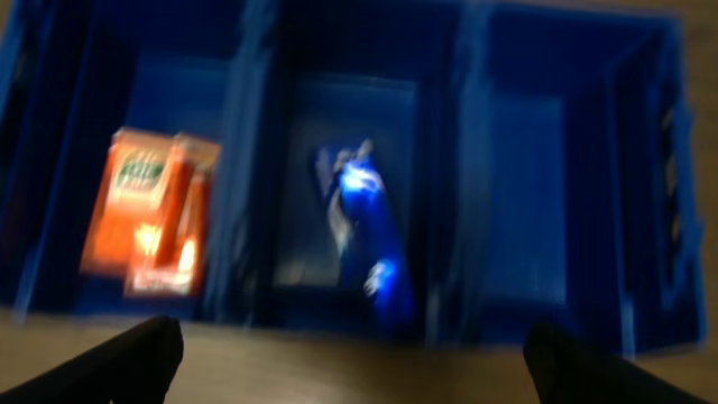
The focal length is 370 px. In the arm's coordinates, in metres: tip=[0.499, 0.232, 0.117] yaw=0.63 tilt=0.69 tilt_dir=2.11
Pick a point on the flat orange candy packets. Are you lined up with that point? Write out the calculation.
Flat orange candy packets: pixel (152, 213)
Going straight down, the gripper lands at: (344, 295)
Error right in the picture: about -0.096 m
Error up in the picture: about 0.039 m
Picture right, in the arm's axes = (cos(yaw), sin(yaw)) = (cos(0.63), sin(0.63)) = (0.808, 0.589)
Picture up, in the arm's axes = (-sin(yaw), cos(yaw)) = (-0.589, 0.808)
Move = error right * picture right + error up * picture up = -0.096 * (0.808, 0.589) + 0.039 * (-0.589, 0.808) = (-0.101, -0.025) m
Target = tip + move = (0.499, 0.232) + (-0.101, -0.025) = (0.398, 0.207) m
Distance to move = sqrt((-0.101)^2 + (-0.025)^2) = 0.104 m
Lined up (within 0.02 m)? 0.104 >= 0.02, so no
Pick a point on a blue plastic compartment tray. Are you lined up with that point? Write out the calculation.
Blue plastic compartment tray: pixel (561, 191)
Going straight down, the gripper lands at: (344, 295)
Error right in the picture: about 0.141 m
Error up in the picture: about 0.069 m
Picture right, in the arm's axes = (cos(yaw), sin(yaw)) = (cos(0.63), sin(0.63)) = (0.808, 0.589)
Picture up, in the arm's axes = (-sin(yaw), cos(yaw)) = (-0.589, 0.808)
Move = error right * picture right + error up * picture up = 0.141 * (0.808, 0.589) + 0.069 * (-0.589, 0.808) = (0.073, 0.139) m
Target = tip + move = (0.499, 0.232) + (0.073, 0.139) = (0.572, 0.371) m
Distance to move = sqrt(0.073^2 + 0.139^2) = 0.157 m
Lined up (within 0.02 m)? 0.157 >= 0.02, so no
